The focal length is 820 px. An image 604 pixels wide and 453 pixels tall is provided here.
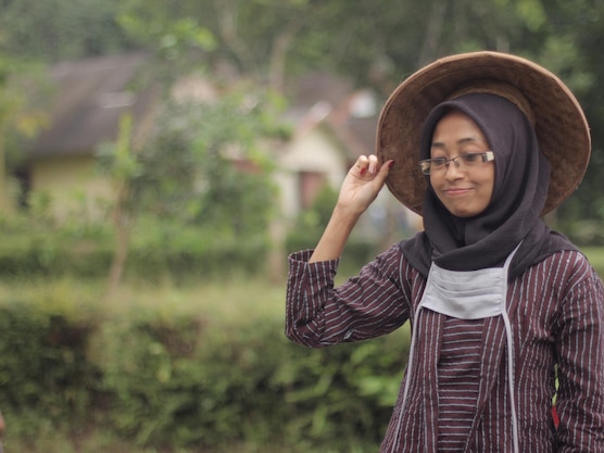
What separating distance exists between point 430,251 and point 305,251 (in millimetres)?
339

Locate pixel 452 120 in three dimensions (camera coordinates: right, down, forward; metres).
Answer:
(0.37, -0.26, 1.99)

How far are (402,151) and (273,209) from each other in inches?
294

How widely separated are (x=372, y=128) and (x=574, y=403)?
29.8 metres

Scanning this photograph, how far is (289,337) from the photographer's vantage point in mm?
2183

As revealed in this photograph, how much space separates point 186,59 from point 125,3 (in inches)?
660

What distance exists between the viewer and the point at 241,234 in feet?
31.9

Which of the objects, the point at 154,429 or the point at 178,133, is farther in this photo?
the point at 178,133

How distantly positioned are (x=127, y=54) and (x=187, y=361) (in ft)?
72.3

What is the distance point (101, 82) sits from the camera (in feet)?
80.4

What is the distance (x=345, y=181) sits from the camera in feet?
7.43

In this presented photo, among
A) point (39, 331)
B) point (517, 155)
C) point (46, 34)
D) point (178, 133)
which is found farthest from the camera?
point (46, 34)

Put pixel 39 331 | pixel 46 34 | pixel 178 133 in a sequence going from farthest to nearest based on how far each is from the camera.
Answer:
pixel 46 34 → pixel 178 133 → pixel 39 331

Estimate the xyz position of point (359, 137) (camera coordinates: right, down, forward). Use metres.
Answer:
(2.17, -3.40, 31.18)

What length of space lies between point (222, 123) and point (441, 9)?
10414 mm

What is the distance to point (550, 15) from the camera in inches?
591

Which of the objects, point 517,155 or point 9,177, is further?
point 9,177

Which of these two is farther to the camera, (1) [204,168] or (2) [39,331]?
(1) [204,168]

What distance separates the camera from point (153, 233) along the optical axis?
8973 millimetres

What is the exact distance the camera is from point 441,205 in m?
2.08

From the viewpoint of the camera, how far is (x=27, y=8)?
840 inches

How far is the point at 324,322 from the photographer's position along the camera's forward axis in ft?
7.04

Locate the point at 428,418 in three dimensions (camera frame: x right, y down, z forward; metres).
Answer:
(0.30, 0.45, 1.91)
